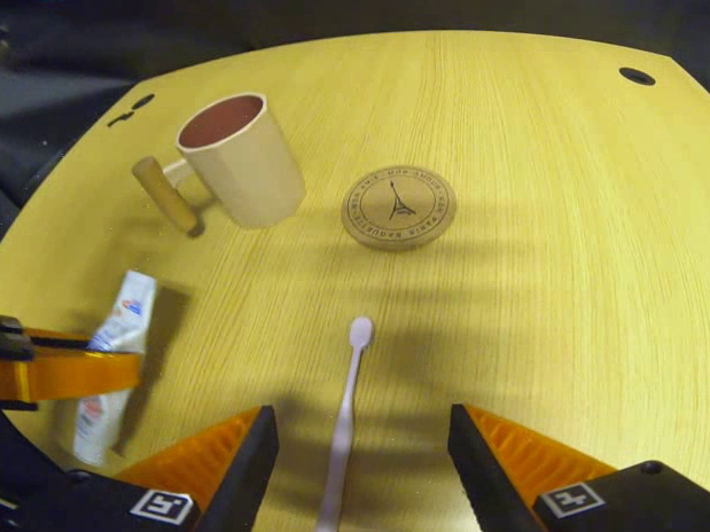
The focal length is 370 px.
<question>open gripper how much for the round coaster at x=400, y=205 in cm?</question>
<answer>roughly 9 cm</answer>
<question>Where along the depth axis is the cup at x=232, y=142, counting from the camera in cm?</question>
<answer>roughly 23 cm</answer>
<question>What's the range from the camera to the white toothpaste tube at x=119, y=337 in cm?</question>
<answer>roughly 20 cm</answer>
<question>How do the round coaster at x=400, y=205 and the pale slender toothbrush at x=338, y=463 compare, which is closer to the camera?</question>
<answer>the pale slender toothbrush</answer>
